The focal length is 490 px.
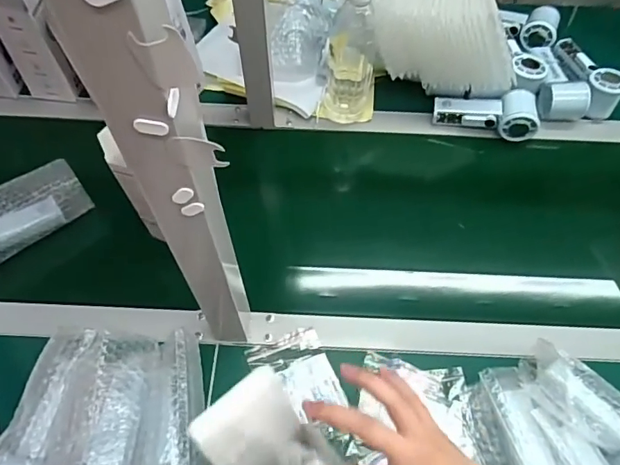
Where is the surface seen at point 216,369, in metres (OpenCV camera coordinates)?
(-0.109, 0.160, 0.571)

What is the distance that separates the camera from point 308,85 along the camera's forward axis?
774 mm

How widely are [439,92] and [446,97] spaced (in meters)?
0.027

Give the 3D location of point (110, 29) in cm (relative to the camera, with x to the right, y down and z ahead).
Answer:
(-8.5, -8.7, 20.9)

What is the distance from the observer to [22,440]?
0.472 metres

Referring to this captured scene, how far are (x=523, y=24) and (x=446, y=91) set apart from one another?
238 millimetres

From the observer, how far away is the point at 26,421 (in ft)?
1.579

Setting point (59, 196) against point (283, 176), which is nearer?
point (59, 196)

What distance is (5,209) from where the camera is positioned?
609 millimetres

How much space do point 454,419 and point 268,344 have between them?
0.228 meters

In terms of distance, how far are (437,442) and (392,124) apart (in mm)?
547

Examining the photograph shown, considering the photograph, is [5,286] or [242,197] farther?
[242,197]

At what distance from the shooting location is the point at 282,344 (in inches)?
23.14

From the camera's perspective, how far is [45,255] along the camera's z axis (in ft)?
2.319

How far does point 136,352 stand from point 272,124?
0.397 metres

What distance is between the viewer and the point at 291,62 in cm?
75.6

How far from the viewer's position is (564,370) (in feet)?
1.723

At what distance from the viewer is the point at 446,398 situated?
54.6 centimetres

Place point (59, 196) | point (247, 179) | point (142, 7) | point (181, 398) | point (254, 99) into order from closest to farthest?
1. point (142, 7)
2. point (181, 398)
3. point (59, 196)
4. point (254, 99)
5. point (247, 179)

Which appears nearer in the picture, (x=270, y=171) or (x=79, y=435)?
(x=79, y=435)

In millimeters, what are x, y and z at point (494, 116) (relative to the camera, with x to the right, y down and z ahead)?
(278, -174, 724)

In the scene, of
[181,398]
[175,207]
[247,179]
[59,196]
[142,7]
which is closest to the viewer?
[142,7]

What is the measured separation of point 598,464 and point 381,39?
562 millimetres
